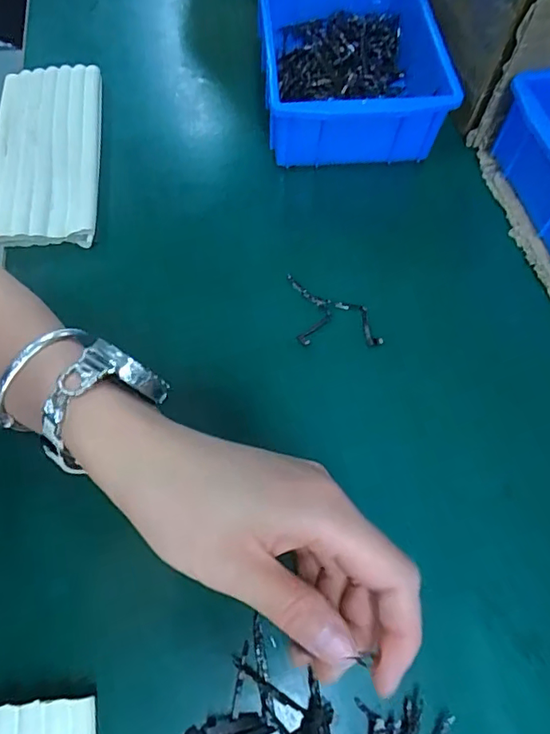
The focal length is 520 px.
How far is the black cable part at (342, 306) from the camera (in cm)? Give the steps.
Edge pixels: (296, 338), (383, 338)
Physical size ~ 5.9 cm
Size in the image = 383 - 296 = 87 px
Depth = focal length * physical size / size in the image = 520 * 5.9 / 87 = 35.3 cm
